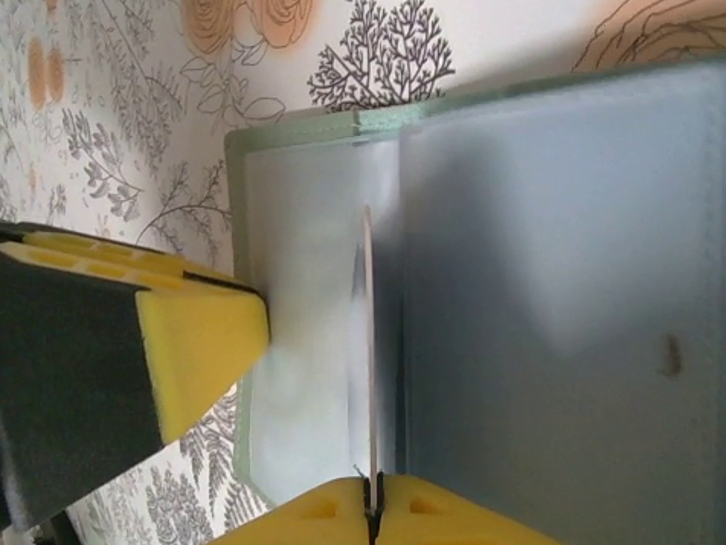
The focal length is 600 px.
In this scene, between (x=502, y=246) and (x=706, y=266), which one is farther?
(x=502, y=246)

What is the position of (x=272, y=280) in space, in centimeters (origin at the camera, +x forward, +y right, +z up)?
(16.1, -2.4, -0.2)

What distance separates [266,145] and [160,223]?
0.08 m

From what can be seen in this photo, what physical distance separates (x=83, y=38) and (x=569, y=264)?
263 mm

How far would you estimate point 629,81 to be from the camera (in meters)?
0.08

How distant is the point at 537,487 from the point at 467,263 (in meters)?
0.04

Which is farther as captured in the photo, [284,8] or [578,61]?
[284,8]

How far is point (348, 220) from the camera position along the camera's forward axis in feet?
0.44

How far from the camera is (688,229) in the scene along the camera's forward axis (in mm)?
77

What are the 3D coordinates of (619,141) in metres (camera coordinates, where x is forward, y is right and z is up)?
(0.083, 0.036, 0.018)

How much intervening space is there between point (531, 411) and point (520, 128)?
0.152ft

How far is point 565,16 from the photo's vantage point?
0.307ft

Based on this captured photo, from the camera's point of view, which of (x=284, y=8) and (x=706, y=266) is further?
(x=284, y=8)

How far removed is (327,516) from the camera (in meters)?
0.08

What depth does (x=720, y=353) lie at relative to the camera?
0.246ft

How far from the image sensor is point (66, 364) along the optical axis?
0.395 ft

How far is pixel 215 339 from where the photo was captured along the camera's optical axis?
140mm

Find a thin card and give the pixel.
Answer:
[368, 344]
